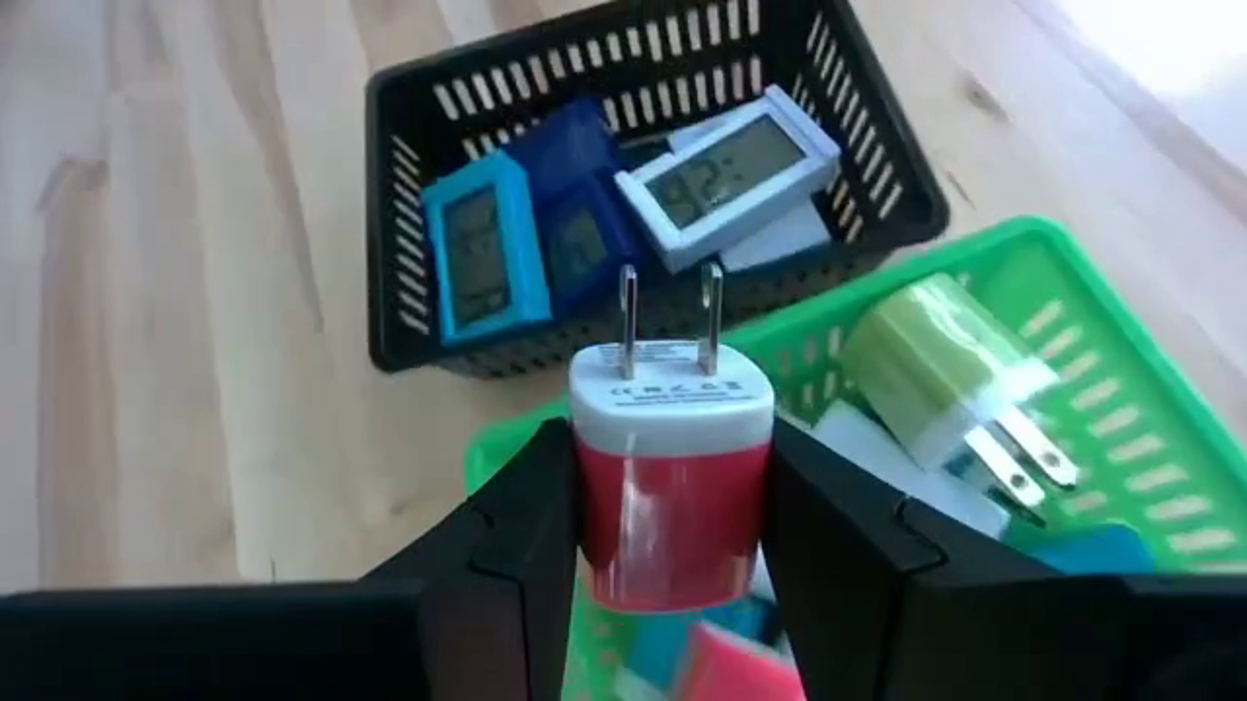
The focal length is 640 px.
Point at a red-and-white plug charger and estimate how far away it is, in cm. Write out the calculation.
Pixel: (673, 398)
Edges: (577, 444), (771, 429)
Apparent span = sqrt((771 - 577)^2 + (444 - 429)^2) = 195 px
Actual span: about 2.8 cm
Depth = focal length * actual span / apparent span = 640 * 2.8 / 195 = 9.2 cm
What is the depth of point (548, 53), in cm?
21.5
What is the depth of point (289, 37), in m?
0.32
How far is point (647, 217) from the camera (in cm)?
19.6
